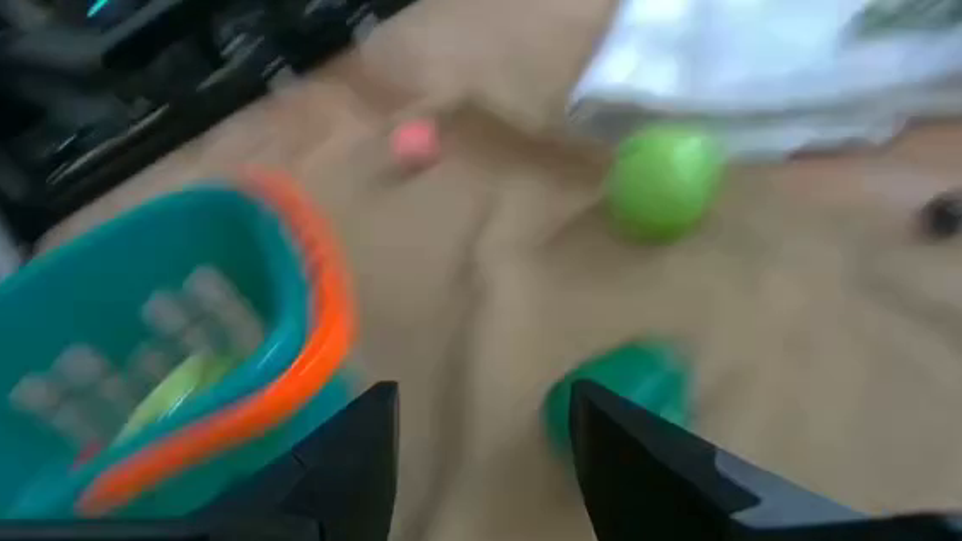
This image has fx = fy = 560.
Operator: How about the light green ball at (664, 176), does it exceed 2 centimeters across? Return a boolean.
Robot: true
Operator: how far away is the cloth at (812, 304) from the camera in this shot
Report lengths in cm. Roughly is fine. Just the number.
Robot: 22
